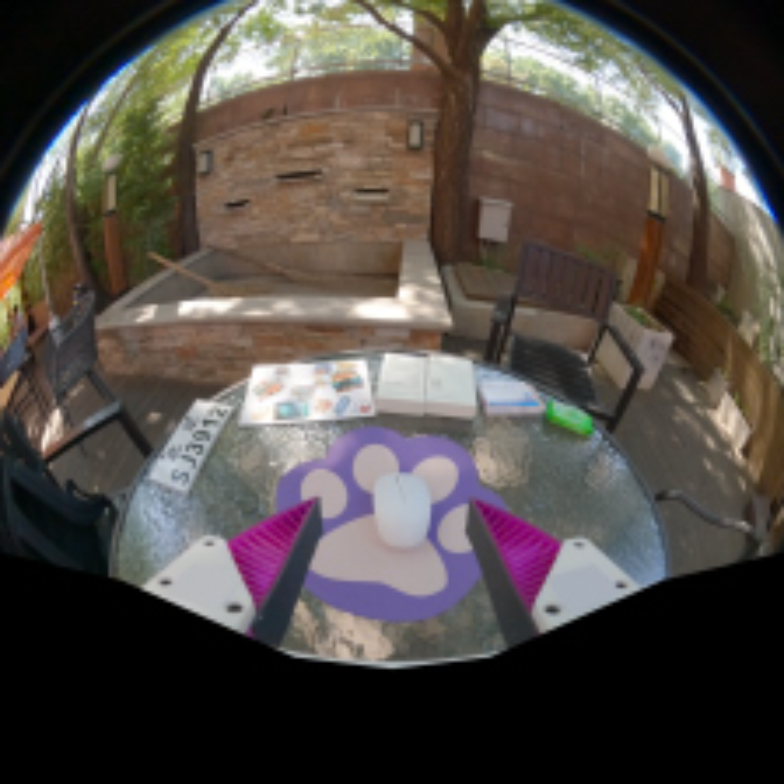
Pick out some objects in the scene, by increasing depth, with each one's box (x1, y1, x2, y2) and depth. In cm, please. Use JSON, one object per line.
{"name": "purple paw mouse pad", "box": [276, 427, 504, 623], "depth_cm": 27.6}
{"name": "white computer mouse", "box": [374, 472, 430, 550], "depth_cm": 29.6}
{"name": "green plastic object", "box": [546, 399, 595, 438], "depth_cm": 44.0}
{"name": "white box", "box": [424, 357, 476, 420], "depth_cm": 46.7}
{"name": "blue and white booklet", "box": [476, 368, 546, 416], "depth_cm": 47.9}
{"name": "white box", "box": [374, 354, 427, 416], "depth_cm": 48.1}
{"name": "sticker sheet", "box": [238, 360, 374, 427], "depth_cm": 49.5}
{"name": "dark wooden armchair", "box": [483, 242, 644, 430], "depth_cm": 114.8}
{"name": "white planter box", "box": [595, 304, 672, 388], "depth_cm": 156.3}
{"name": "wall lamp", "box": [406, 119, 424, 150], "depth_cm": 203.1}
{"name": "gray utility box", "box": [480, 196, 511, 242], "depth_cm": 256.6}

